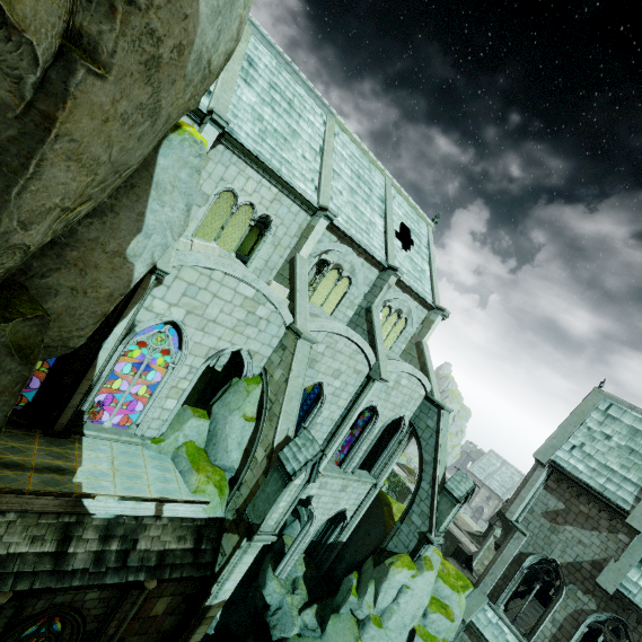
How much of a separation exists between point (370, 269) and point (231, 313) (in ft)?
32.3

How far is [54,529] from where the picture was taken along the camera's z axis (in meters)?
9.79

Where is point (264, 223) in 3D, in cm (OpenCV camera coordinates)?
(-409, -711, 2629)

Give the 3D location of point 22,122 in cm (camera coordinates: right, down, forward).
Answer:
(-341, -228, 416)

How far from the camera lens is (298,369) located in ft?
45.7

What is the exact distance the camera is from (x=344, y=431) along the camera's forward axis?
18.6m

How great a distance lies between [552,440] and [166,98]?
25.1 metres

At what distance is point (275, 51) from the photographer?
17.7 meters

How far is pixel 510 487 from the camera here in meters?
72.6

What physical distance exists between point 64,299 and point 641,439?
27.0 m

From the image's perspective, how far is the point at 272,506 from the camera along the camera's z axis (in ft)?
37.9

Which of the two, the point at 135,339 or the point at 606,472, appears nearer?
the point at 135,339

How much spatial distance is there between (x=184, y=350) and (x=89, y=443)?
13.6ft

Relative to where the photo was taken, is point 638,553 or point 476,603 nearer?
point 638,553

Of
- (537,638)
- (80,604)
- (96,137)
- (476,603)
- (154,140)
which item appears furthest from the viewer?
(476,603)

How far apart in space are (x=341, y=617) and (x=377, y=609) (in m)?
1.99

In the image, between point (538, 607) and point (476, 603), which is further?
point (538, 607)

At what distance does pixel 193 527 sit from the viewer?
12.4 metres

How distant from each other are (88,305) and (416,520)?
773 inches

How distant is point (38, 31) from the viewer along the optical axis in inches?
147

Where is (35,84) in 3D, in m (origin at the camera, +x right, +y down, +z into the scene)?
(-3.17, -2.64, 4.03)

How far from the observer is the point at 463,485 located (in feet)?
63.6

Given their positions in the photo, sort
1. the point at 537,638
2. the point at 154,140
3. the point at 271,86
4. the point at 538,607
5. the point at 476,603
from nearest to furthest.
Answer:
the point at 154,140 < the point at 271,86 < the point at 537,638 < the point at 476,603 < the point at 538,607
